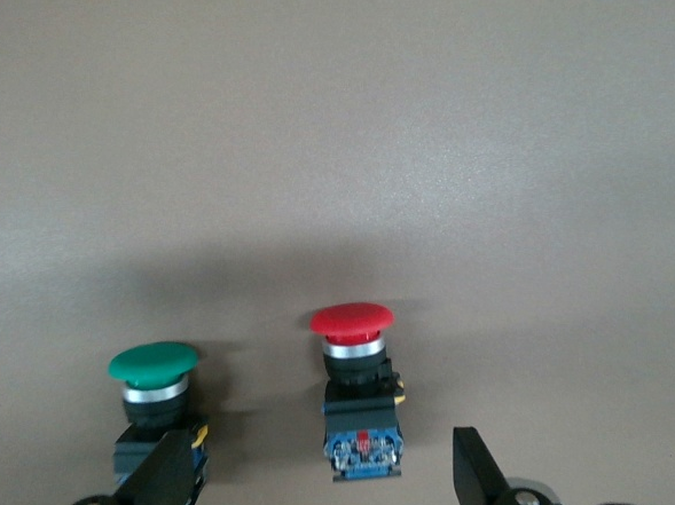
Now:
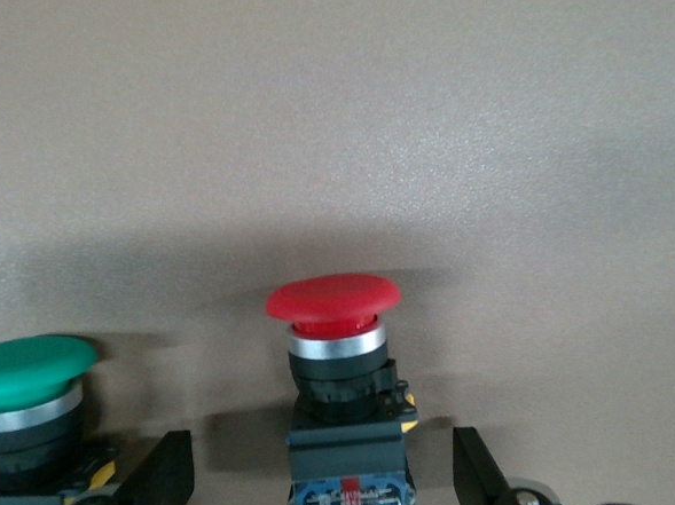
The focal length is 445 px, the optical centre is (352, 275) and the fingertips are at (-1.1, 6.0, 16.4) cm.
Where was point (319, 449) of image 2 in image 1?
[343, 414]
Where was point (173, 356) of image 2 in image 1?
[244, 357]
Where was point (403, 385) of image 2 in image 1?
[396, 375]
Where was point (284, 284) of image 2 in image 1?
[319, 309]
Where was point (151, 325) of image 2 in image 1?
[230, 335]
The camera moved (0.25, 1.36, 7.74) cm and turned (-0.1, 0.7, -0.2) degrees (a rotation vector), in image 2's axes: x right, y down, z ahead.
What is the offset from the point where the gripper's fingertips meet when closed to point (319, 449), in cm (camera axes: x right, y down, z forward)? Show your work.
Same point in image 1: (343, 414)
Lens distortion: small
Corrected for the turn = (343, 414) rotated by (0.1, -0.7, 0.2) degrees = (337, 413)
Shift in y = 413 - 449 = -36 px
Pixels from centre = 413 - 275 = 138 px
Depth = (focal length × move down - pixels from centre × move ahead) / shift = (445 × 1.36 - 138 × 7.74) / (-36) = (605.2 - 1068.12) / (-36) = -462.92 / (-36) = 12.9 cm
Right of the camera = (x - centre x) × depth / focal length = (319 - 352) × 12.9 / 445 = -1.0 cm
Down from the camera = (y - centre y) × depth / focal length = (449 - 275) × 12.9 / 445 = 5.0 cm
From the fingertips = (right, down, depth) - fingertips = (-1.0, 5.0, 12.9) - (-1.1, 6.0, 16.4) = (0.1, -1.0, -3.5) cm
Between the fingers? maybe
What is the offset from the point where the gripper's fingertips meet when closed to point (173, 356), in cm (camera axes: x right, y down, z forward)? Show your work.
Same point in image 1: (244, 357)
Lens distortion: small
Corrected for the turn = (244, 357) rotated by (0.1, -0.7, 0.2) degrees = (238, 356)
Shift in x = 238 - 173 = 65 px
Pixels from centre = 238 - 352 = -114 px
Depth = (focal length × move right - pixels from centre × move ahead) / shift = (445 × 0.25 - (-114) × 7.74) / 65 = (111.25 - (-882.36)) / 65 = 993.61 / 65 = 15.3 cm
Right of the camera = (x - centre x) × depth / focal length = (173 - 352) × 15.3 / 445 = -6.2 cm
Down from the camera = (y - centre y) × depth / focal length = (356 - 275) × 15.3 / 445 = 2.8 cm
From the fingertips = (right, down, depth) - fingertips = (-6.2, 2.8, 15.3) - (-1.1, 6.0, 16.4) = (-5.1, -3.2, -1.1) cm
Between the fingers? no
